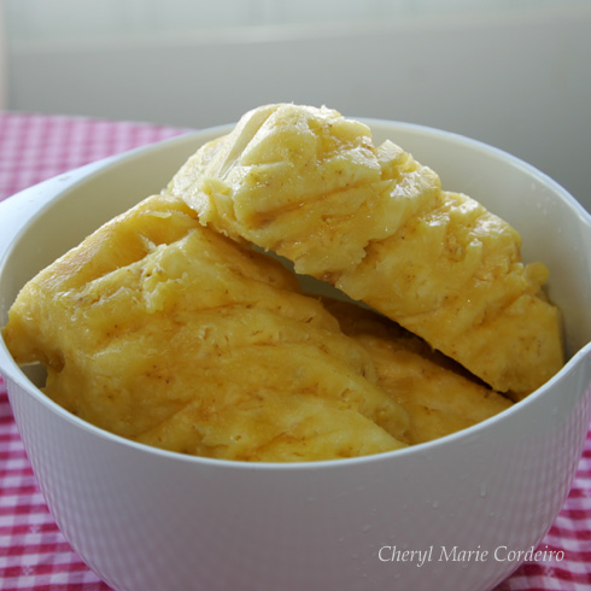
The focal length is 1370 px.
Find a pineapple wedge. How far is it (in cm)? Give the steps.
Location: (381, 238)
Edge pixels: (215, 140), (562, 353)
Size in pixels = sqrt((562 - 215)^2 + (353 - 140)^2) = 407 px
Actual size: about 14.0 cm
Depth = focal length * actual size / size in pixels = 1370 * 14.0 / 407 = 47.1 cm
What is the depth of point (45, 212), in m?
0.526
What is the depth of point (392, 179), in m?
0.471
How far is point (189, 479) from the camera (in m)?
0.393
